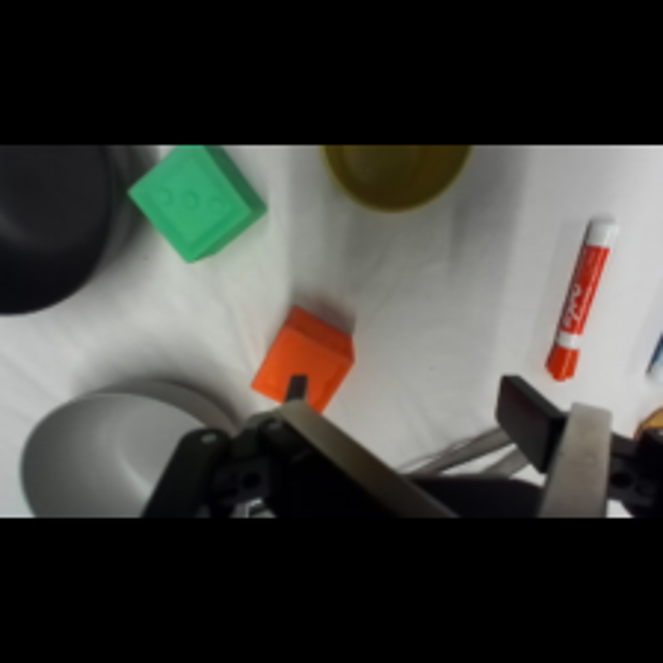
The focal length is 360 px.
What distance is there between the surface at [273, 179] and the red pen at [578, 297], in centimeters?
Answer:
Looks like 24.4 cm.
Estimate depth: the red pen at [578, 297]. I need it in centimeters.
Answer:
27.1 cm, roughly.
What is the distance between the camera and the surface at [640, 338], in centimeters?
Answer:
About 28.7 cm from the camera.
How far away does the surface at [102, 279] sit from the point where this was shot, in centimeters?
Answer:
About 28.6 cm from the camera.
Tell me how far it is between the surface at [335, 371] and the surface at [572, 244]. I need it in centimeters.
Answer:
Roughly 20.1 cm in a straight line.
